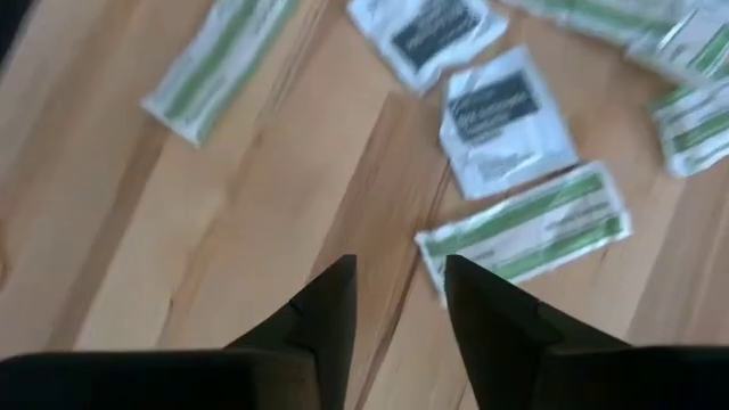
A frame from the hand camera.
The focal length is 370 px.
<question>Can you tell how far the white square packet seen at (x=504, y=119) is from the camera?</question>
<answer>6.3 in</answer>
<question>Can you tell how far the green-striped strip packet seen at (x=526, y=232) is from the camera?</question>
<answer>6.1 in</answer>
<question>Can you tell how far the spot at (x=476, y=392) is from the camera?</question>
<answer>3.3 in</answer>
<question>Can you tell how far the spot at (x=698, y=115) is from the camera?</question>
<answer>6.0 in</answer>
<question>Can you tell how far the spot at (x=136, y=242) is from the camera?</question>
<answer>6.6 in</answer>
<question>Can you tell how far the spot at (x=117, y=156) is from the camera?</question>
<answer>6.8 in</answer>
